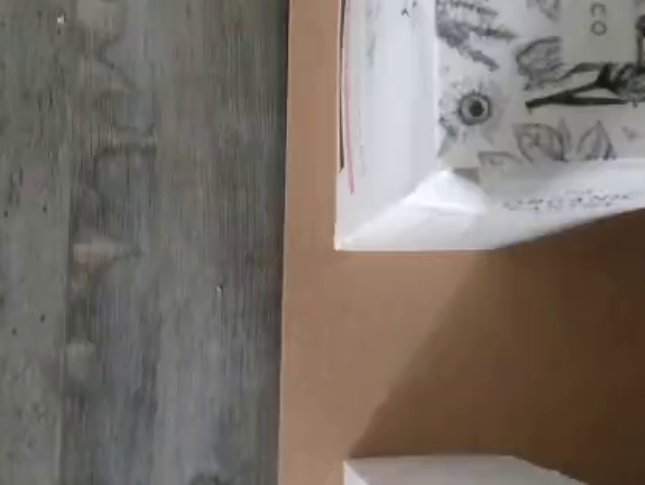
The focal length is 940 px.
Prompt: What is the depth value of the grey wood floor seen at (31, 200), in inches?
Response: 16.6 in

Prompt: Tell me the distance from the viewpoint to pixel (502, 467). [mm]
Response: 322 mm

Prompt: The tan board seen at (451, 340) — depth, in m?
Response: 0.366 m

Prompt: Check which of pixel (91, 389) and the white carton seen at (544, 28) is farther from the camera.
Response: pixel (91, 389)

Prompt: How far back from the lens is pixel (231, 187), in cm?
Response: 43.4 cm

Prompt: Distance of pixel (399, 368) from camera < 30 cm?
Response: no

